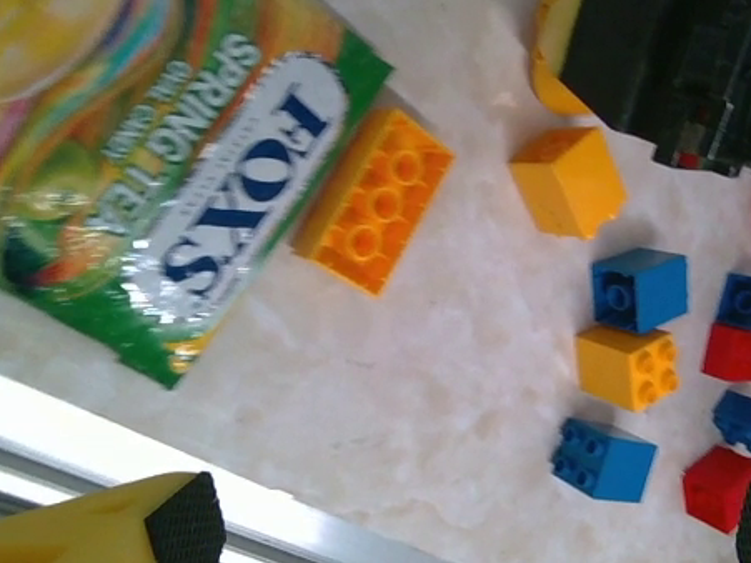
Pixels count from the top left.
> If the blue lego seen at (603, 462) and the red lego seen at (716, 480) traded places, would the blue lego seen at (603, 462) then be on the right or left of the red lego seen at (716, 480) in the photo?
right
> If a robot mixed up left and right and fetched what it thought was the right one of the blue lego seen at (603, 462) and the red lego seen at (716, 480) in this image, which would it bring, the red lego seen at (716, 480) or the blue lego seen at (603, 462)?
the blue lego
